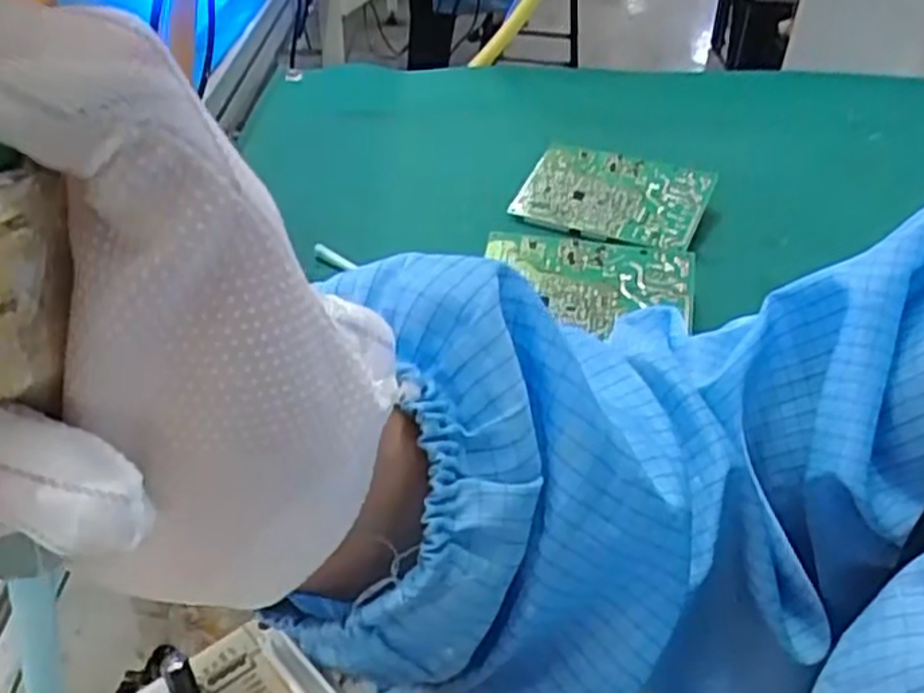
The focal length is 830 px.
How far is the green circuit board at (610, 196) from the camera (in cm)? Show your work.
Edge pixels: (525, 178), (703, 214)
Physical span: about 14.3 cm
Span in pixels = sqrt((703 - 525)^2 + (214 - 178)^2) = 182 px
Distance from the camera = focal length * physical span / span in pixels = 830 * 14.3 / 182 = 65.2 cm
